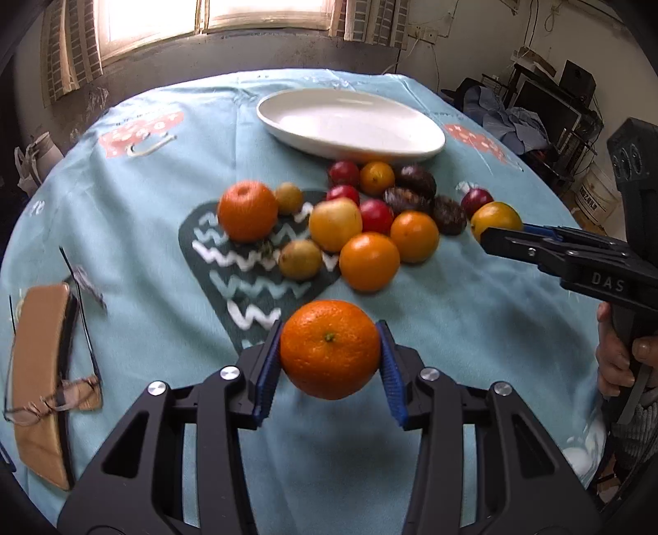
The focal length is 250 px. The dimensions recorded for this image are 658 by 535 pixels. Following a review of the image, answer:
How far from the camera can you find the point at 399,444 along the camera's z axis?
10.9cm

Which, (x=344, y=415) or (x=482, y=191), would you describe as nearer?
(x=344, y=415)

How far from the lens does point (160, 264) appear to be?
0.155 m

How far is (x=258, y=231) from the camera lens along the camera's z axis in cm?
17.5

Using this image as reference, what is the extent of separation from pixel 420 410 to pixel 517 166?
491 mm

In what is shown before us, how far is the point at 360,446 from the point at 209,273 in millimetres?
144

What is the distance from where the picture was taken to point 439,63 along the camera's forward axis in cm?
94.8

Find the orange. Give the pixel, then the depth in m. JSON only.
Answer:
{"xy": [330, 349], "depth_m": 0.091}

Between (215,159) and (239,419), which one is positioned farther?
(215,159)

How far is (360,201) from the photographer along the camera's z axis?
22.7 centimetres

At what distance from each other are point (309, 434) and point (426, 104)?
1.946 ft

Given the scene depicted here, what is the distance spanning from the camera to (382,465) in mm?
101

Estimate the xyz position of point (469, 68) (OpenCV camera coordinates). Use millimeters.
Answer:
(806, -1106, 968)

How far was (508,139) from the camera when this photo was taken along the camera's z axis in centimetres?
77.0

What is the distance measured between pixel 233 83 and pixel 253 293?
1.771ft

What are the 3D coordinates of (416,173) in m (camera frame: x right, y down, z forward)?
(0.081, -0.081, 0.215)

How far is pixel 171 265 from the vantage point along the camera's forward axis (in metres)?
0.157
